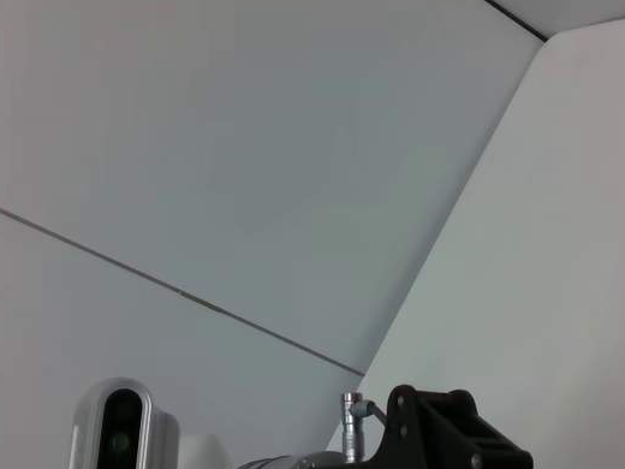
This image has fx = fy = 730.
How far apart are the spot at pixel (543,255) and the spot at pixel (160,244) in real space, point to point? ~352 millimeters
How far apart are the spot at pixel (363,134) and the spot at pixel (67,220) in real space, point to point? ~297 millimeters
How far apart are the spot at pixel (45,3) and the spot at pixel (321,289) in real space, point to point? ~370 millimeters
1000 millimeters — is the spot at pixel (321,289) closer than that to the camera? Yes
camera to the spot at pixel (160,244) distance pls ~702 millimeters
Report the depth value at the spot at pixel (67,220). ~676 millimeters
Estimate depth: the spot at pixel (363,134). ~738 millimeters
